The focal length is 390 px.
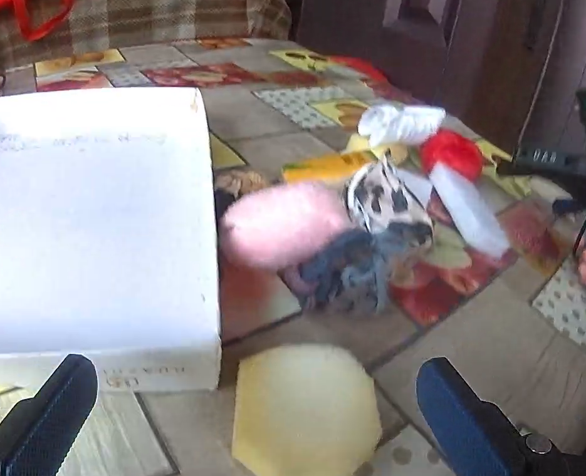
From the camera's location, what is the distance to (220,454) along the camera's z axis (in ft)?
0.47

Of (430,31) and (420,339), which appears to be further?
(430,31)

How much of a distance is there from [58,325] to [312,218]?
0.489ft

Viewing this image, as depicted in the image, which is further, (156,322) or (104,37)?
(104,37)

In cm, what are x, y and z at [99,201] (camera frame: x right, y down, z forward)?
(-14.1, -2.8, 25.9)

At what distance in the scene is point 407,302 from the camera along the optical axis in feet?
0.75

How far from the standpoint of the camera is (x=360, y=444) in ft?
0.44

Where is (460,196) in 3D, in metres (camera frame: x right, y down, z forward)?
(0.143, -0.036, 0.308)

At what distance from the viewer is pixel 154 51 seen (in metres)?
0.65

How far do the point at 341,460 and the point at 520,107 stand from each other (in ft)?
2.21

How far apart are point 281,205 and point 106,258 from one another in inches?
4.36

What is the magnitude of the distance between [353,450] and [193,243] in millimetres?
157

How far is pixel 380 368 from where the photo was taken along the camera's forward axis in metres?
0.19

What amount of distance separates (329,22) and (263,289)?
97.8 cm

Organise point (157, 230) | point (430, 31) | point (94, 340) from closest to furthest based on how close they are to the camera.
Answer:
point (94, 340), point (157, 230), point (430, 31)

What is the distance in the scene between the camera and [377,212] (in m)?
0.22

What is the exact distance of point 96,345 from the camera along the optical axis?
16.9cm

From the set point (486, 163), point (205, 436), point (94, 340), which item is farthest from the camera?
point (486, 163)

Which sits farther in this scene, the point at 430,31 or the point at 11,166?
the point at 430,31

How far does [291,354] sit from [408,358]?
0.250 feet

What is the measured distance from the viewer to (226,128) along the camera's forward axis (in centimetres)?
39.2

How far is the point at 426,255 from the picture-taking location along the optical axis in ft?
0.87

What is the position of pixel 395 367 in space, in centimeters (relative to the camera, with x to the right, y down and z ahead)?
(5.6, 6.8, 19.2)
